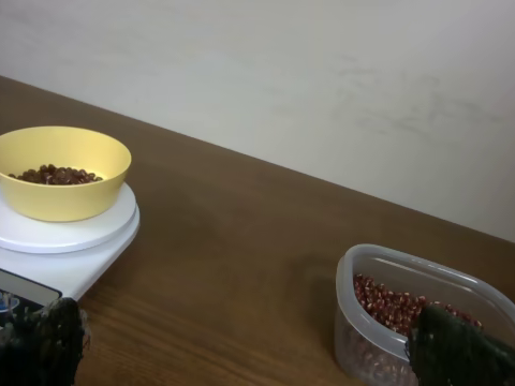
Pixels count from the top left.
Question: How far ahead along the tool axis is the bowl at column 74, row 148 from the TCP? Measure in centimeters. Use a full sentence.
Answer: Along the gripper's pointing direction, the bowl at column 74, row 148 lies ahead of the fingertips by 28.3 centimeters.

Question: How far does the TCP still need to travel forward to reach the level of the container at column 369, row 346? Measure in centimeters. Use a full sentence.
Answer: The approach-axis offset between the TCP and the container at column 369, row 346 is 11.4 centimeters.

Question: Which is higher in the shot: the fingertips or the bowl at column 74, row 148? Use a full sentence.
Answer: In the shot, the bowl at column 74, row 148 appears higher than the fingertips.

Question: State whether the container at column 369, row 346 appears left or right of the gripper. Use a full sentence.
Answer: The side of the gripper that the container at column 369, row 346 is on is the right.

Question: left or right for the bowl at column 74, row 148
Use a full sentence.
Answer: To grasp the bowl at column 74, row 148, the jaws have to slide left.

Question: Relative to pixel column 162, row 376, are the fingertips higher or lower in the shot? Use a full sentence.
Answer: The fingertips are higher in the shot.

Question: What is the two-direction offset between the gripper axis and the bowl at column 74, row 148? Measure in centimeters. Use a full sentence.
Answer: The in-plane displacement from the gripper axis to the bowl at column 74, row 148 amounts to 19.1 centimeters to the left and 4.0 centimeters down.

